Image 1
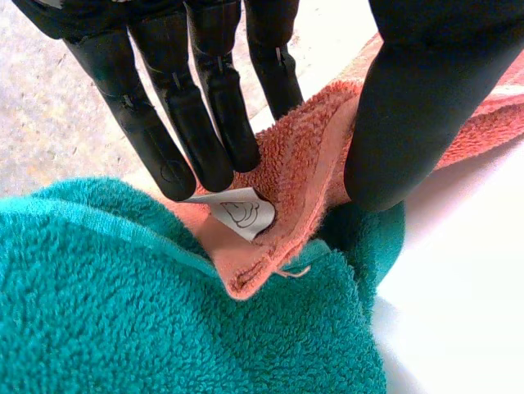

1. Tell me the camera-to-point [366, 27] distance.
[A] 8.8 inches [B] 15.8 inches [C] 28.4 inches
[C]
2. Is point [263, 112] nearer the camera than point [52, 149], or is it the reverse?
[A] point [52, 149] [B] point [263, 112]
[A]
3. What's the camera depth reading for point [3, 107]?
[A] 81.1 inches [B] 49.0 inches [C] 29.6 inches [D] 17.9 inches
[D]
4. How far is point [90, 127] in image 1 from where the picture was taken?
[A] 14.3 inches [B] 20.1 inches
[B]
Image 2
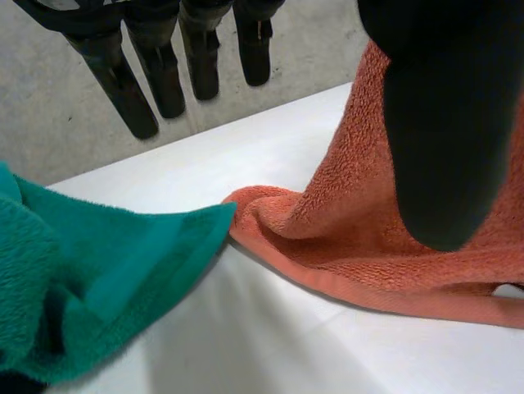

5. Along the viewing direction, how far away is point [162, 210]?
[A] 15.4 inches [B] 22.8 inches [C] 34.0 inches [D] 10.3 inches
[A]
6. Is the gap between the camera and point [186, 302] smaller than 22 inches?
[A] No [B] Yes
[B]
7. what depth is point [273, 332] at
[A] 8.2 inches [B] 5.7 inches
[A]
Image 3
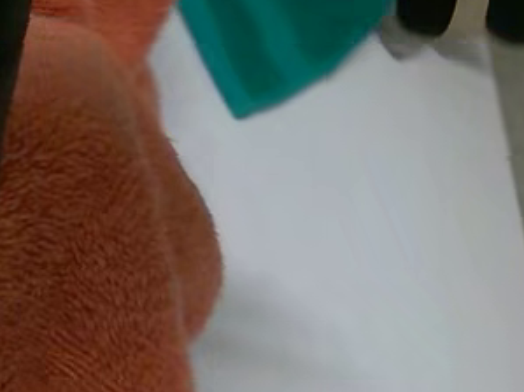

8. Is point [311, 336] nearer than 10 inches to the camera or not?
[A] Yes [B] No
[B]
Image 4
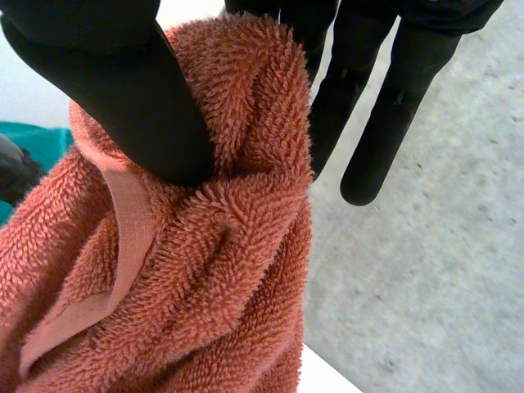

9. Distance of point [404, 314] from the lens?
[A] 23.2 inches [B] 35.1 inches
[A]
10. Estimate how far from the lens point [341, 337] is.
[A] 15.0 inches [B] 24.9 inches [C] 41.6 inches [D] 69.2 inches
[B]
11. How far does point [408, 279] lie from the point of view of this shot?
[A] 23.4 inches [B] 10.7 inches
[A]
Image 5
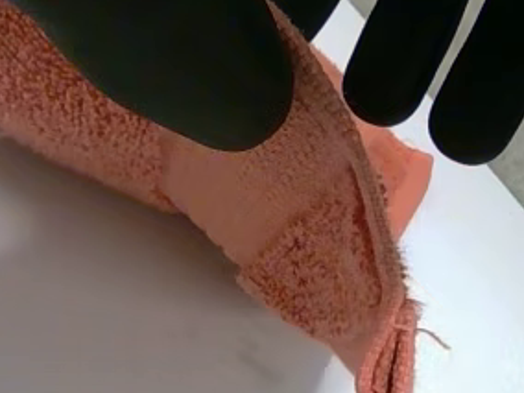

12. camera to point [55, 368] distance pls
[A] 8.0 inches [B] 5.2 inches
[A]
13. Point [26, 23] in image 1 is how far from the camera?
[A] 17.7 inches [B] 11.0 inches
[A]
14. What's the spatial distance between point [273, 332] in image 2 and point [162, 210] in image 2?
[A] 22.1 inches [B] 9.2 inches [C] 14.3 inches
[B]
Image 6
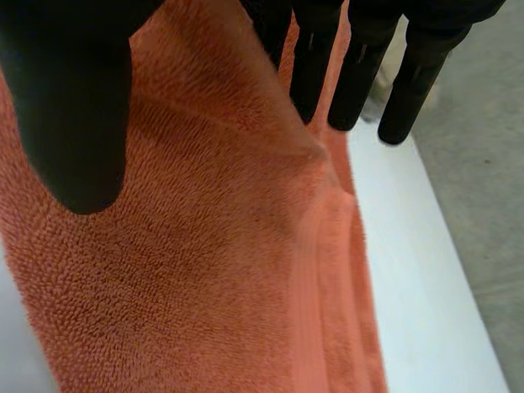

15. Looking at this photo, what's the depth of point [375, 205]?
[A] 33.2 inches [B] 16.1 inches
[B]
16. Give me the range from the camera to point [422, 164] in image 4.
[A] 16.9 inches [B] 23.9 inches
[B]
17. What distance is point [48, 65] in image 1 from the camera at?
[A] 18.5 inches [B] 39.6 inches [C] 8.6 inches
[A]
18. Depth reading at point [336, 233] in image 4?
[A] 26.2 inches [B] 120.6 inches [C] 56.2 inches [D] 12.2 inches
[A]
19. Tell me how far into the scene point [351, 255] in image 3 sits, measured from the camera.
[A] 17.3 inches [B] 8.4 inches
[A]
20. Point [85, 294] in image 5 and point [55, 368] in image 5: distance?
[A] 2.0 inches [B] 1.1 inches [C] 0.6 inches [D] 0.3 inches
[B]
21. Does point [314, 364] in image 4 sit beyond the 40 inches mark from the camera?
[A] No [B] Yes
[A]
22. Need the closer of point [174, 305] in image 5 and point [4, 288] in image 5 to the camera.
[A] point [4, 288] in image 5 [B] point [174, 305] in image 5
[A]
